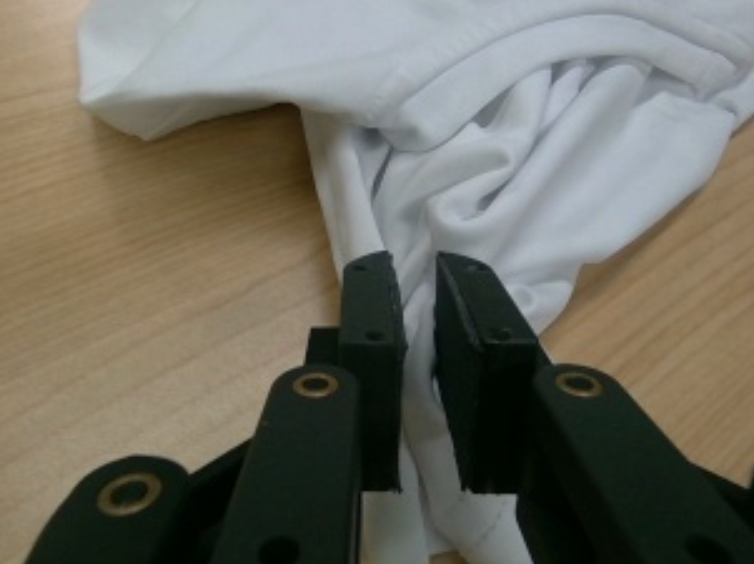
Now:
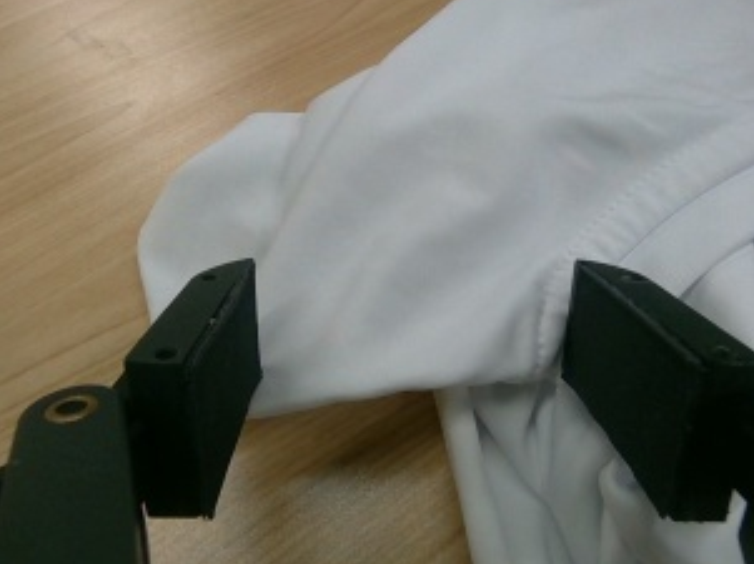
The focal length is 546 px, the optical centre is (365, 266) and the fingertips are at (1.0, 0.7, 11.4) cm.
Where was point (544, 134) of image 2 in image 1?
out of view
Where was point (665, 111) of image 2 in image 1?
out of view
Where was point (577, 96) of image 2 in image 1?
out of view
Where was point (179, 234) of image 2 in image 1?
[114, 22]
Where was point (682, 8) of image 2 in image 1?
out of view
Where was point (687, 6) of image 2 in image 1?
out of view
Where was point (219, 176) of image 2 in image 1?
out of view
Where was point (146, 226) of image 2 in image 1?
[85, 19]
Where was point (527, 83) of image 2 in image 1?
out of view
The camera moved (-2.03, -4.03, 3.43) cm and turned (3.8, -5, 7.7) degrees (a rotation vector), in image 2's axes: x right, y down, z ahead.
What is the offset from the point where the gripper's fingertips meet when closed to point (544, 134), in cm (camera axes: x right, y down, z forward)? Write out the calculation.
Same point in image 1: out of view, so can't triangulate
Depth ~ 10.1 cm
Right of the camera = (x - centre x) * depth / focal length = (544 - 365) * 10.1 / 546 = 3.3 cm
Down from the camera = (y - centre y) * depth / focal length = (134 - 266) * 10.1 / 546 = -2.4 cm
Offset = (right, down, depth) - fingertips = (3.3, -2.4, 10.1) - (1.0, 0.7, 11.4) = (2.3, -3.1, -1.3) cm
If I closed now, would that point be between the fingertips? no
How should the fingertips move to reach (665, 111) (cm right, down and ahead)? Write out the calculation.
Same point in image 1: out of view, so can't triangulate
Depth ~ 10.6 cm
Right of the camera = (x - centre x) * depth / focal length = (665 - 365) * 10.6 / 546 = 5.8 cm
Down from the camera = (y - centre y) * depth / focal length = (111 - 266) * 10.6 / 546 = -3.0 cm
Offset = (right, down, depth) - fingertips = (5.8, -3.0, 10.6) - (1.0, 0.7, 11.4) = (4.8, -3.7, -0.8) cm
If I closed now, would that point be between the fingertips? no
